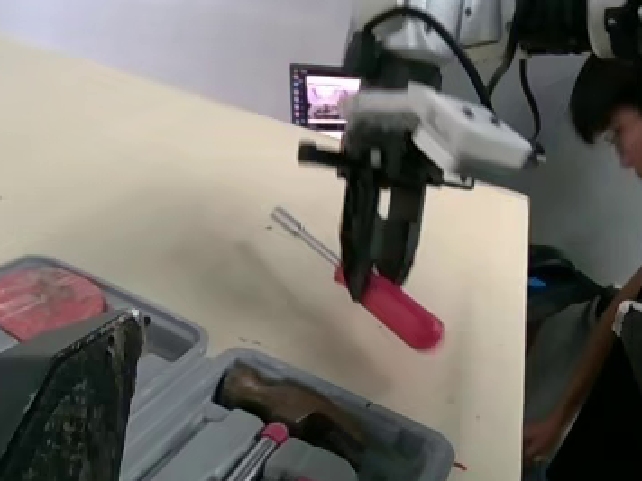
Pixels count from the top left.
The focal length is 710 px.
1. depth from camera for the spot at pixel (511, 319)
About 0.468 m
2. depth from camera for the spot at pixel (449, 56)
About 0.374 m
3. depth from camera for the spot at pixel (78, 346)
About 0.078 m
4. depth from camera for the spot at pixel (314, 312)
About 0.416 m
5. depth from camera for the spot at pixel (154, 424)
About 0.275 m
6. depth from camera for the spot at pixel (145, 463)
About 0.259 m
